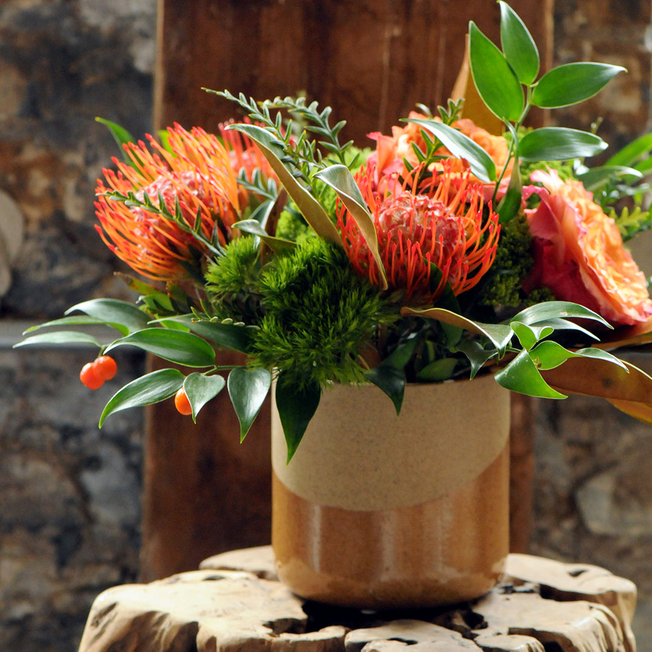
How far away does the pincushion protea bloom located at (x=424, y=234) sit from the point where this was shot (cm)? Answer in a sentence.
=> The pincushion protea bloom located at (x=424, y=234) has a depth from the camera of 58.3 centimetres.
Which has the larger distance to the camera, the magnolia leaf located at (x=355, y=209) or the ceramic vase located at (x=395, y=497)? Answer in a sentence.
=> Of the magnolia leaf located at (x=355, y=209) and the ceramic vase located at (x=395, y=497), the camera is farther from the ceramic vase.
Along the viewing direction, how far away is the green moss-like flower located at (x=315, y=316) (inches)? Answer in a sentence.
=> The z-distance from the camera to the green moss-like flower located at (x=315, y=316) is 23.2 inches.
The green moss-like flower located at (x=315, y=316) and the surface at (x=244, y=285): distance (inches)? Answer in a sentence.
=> As the crow flies, the green moss-like flower located at (x=315, y=316) to the surface at (x=244, y=285) is 2.1 inches.
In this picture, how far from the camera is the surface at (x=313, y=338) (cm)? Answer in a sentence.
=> Relative to the camera, the surface at (x=313, y=338) sits at a depth of 58.8 centimetres.
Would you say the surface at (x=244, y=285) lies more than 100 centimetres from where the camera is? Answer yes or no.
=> no
